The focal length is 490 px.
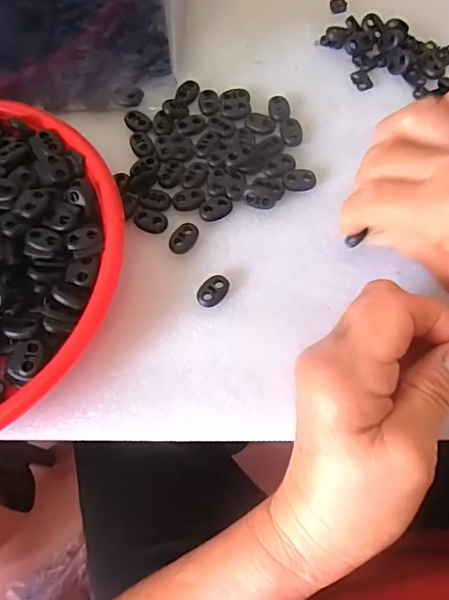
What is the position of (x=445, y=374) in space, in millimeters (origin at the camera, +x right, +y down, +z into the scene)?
(99, 33, 220)

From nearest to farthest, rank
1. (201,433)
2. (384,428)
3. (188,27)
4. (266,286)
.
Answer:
(384,428) < (201,433) < (266,286) < (188,27)

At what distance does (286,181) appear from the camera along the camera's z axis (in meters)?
0.323

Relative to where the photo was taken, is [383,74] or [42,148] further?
[383,74]

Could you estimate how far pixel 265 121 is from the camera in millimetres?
342

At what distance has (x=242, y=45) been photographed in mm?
373

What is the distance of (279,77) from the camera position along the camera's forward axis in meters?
0.362

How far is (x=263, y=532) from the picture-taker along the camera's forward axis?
0.230 metres

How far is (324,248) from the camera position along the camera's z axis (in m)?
0.304

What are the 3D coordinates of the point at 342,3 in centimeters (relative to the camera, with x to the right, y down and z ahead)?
(9.1, -22.9, 37.5)

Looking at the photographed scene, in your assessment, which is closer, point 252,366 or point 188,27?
point 252,366

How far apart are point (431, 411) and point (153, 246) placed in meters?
0.188

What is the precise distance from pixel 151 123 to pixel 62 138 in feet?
0.210

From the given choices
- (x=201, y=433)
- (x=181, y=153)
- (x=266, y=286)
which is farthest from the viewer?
(x=181, y=153)

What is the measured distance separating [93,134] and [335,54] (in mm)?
192

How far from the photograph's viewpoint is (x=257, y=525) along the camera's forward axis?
0.234 m

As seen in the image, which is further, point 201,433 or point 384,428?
point 201,433

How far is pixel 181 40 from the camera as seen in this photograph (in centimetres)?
36.8

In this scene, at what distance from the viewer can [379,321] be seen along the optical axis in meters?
0.209

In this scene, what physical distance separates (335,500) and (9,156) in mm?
271

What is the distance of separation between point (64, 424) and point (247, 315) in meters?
0.121

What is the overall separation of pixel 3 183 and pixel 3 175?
0.012 m

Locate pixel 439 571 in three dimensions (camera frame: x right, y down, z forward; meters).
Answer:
(0.130, 0.164, 0.298)
